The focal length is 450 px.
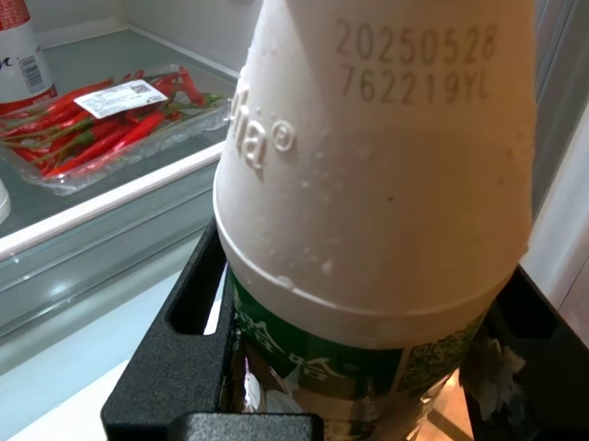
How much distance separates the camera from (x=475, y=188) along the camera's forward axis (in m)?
0.061

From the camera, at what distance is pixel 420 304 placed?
0.067 meters

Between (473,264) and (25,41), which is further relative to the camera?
(25,41)

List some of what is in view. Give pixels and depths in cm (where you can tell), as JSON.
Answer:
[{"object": "shelf", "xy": [32, 216]}, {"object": "fridge", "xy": [153, 7], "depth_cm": 54.1}, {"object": "bottle", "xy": [375, 173], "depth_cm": 5.8}, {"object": "chilli tray", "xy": [103, 123], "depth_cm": 34.0}]

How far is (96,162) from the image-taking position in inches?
12.36

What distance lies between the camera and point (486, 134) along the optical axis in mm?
58

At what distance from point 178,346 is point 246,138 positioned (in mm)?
39

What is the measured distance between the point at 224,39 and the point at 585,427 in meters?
0.481

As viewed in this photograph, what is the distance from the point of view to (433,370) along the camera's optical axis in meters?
0.083

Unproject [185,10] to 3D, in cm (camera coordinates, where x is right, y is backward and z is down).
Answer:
(-11.9, -50.1, -23.3)

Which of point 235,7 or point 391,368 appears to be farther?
point 235,7

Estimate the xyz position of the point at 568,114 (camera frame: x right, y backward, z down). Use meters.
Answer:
(0.167, -0.268, -0.065)

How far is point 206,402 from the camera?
71mm

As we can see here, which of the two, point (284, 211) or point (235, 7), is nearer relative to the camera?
point (284, 211)

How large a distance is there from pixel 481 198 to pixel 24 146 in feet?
1.111

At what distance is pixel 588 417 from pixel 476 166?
0.140 ft

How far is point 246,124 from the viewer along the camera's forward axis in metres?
0.068

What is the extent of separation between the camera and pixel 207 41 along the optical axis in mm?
496
